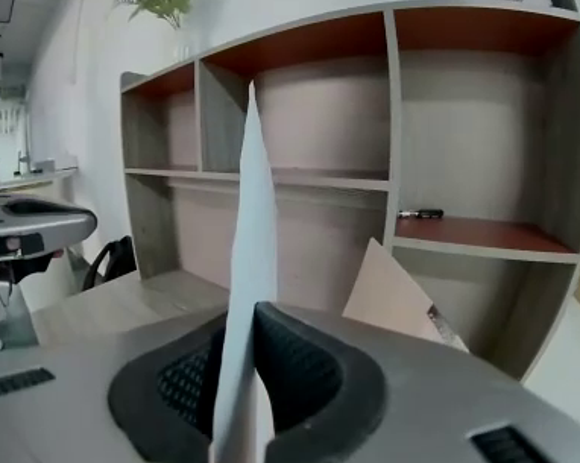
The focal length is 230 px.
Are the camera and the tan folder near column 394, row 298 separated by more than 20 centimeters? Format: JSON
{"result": true}
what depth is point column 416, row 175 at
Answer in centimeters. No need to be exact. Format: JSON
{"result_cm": 36}
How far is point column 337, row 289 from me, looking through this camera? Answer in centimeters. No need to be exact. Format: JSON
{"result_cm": 48}
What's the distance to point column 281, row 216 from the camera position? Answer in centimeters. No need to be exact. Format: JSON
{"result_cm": 48}
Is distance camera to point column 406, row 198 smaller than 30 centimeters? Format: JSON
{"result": false}
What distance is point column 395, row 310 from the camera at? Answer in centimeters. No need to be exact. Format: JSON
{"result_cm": 24}
